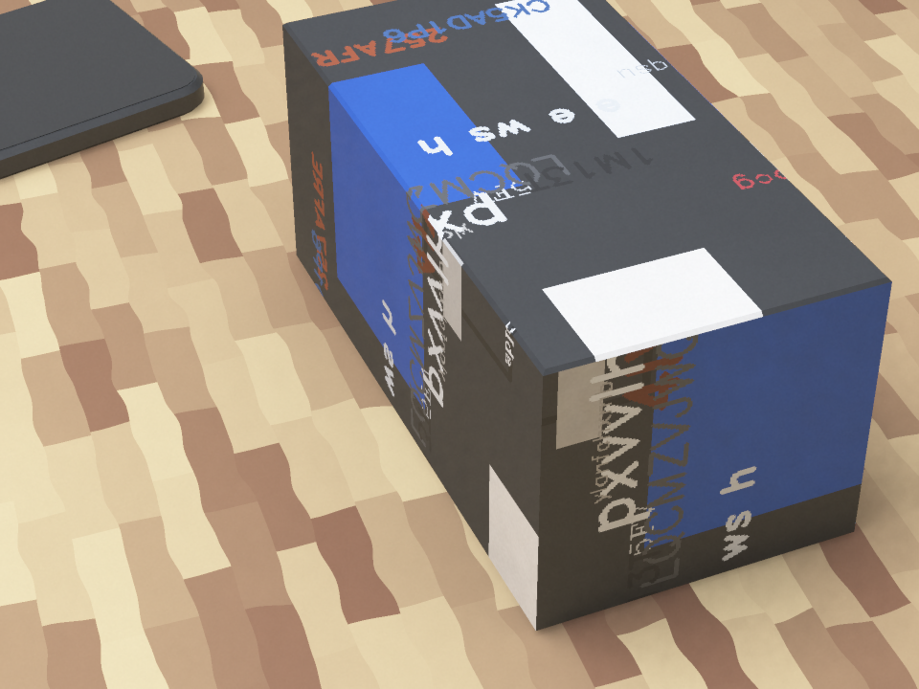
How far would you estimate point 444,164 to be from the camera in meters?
0.423

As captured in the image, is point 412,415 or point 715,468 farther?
point 412,415

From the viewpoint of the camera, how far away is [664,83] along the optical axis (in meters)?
0.448

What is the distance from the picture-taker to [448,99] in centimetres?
44.3

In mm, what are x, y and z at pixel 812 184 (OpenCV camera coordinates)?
(91, -41, 536)

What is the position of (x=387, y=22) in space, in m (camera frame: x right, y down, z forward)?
(-0.016, -0.073, 0.470)

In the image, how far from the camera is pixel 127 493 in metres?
0.441

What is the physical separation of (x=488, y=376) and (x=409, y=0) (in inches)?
4.71

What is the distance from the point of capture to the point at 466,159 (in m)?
0.424

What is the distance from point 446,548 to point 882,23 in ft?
0.837

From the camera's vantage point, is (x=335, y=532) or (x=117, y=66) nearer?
(x=335, y=532)

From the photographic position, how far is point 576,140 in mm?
430

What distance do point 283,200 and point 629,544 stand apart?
16.7 centimetres

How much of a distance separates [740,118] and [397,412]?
0.155 m

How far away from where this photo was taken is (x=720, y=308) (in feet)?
1.258

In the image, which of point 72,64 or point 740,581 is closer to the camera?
point 740,581

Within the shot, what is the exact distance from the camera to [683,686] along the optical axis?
39.7 centimetres
